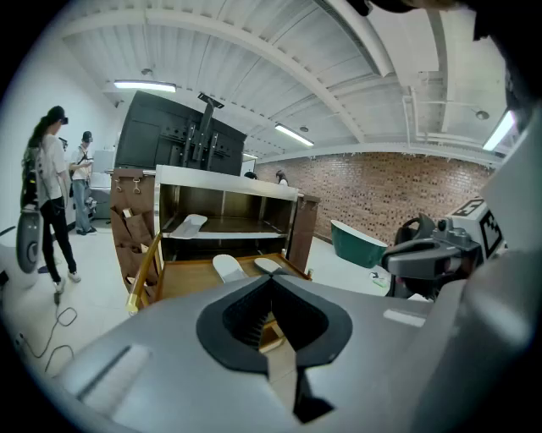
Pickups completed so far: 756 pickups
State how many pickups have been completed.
756 pickups.
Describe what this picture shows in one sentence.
A wide-angle view past a gripper shows a white room with a brick-patterned wall, a cabinet with pale slippers on it, a large black screen seen from behind, a green tub and a few people in the background.
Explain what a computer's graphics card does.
It processes and renders the images that are sent to the display.
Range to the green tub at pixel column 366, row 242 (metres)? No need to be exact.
2.0 m
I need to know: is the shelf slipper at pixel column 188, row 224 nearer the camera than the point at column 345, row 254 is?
yes
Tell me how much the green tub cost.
I can't tell what the tub cost from a photo.
